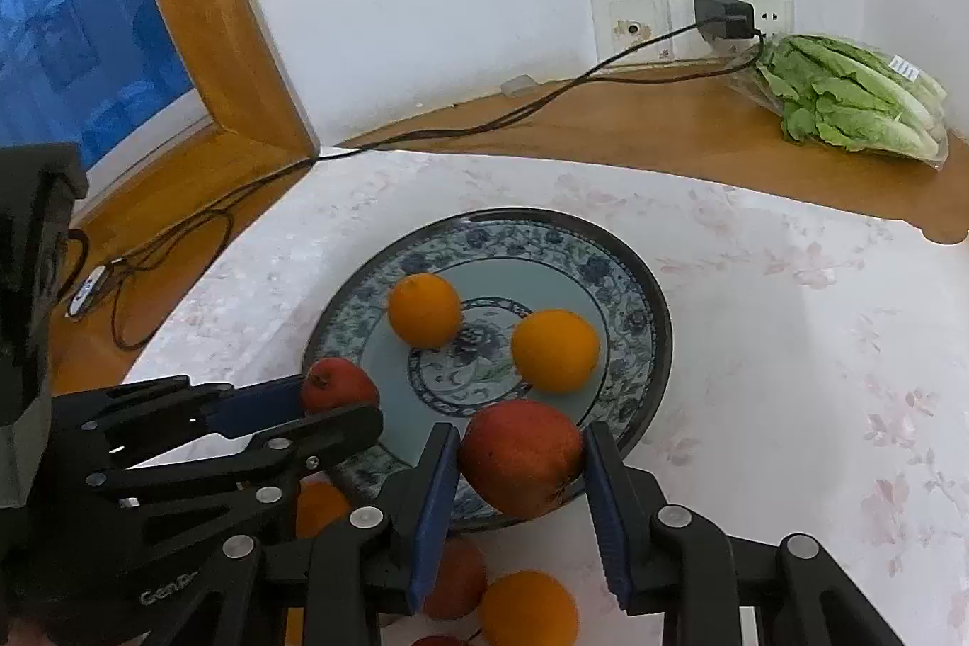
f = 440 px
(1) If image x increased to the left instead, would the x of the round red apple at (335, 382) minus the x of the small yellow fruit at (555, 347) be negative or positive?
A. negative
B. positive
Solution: B.
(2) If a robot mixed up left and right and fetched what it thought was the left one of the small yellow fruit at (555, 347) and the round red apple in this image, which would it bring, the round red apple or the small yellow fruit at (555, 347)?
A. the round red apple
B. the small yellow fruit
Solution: B.
